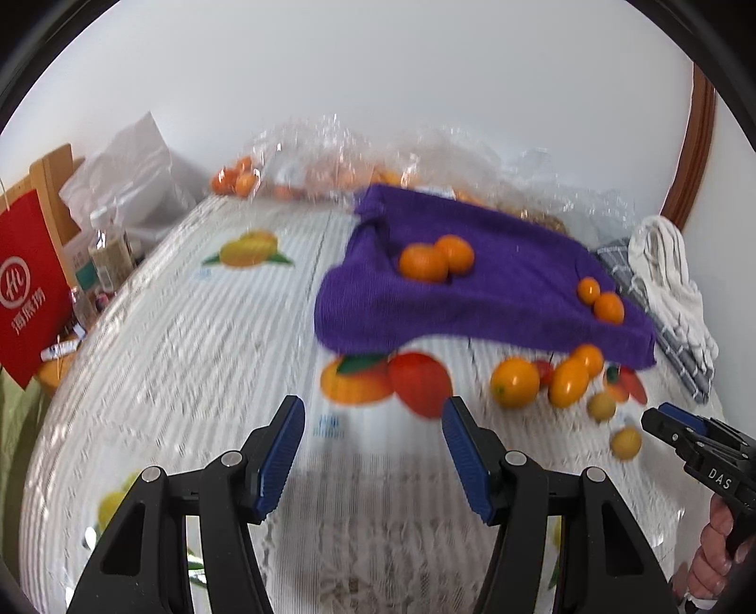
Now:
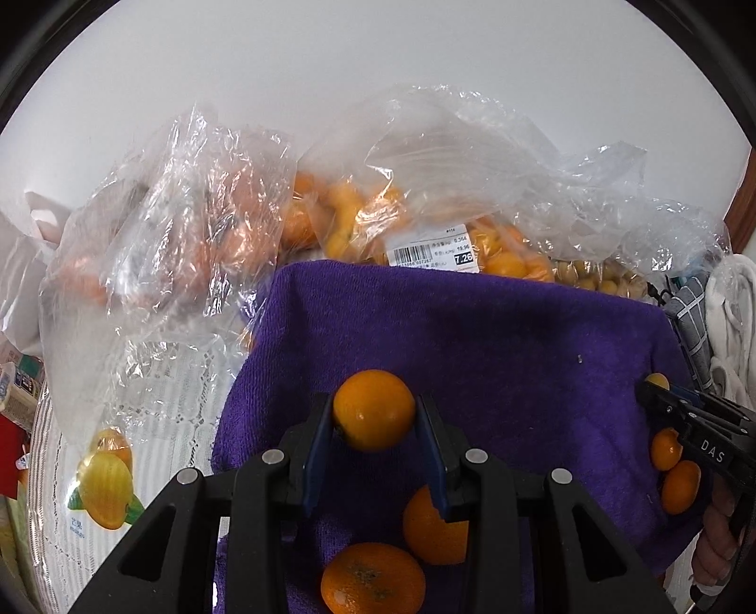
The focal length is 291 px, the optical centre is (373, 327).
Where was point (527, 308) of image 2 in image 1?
[482, 219]
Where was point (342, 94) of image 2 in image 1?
[395, 126]
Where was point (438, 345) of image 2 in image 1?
[440, 225]
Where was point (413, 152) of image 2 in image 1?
[429, 154]
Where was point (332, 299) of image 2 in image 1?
[395, 198]
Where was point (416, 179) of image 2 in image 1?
[430, 166]
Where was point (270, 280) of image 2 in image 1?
[366, 189]
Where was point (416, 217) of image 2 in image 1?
[429, 182]
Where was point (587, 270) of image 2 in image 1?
[523, 221]
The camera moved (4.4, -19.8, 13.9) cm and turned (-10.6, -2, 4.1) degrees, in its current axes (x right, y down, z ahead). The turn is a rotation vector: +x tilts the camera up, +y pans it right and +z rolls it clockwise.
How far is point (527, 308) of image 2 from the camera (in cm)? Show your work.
Match in image 1: (482, 219)
Lens distortion: too large to triangulate
Estimated depth ≈ 16.3 cm
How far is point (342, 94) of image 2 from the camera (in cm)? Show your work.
Match in image 1: (395, 126)
Lens distortion: too large to triangulate
Estimated depth ≈ 16.6 cm
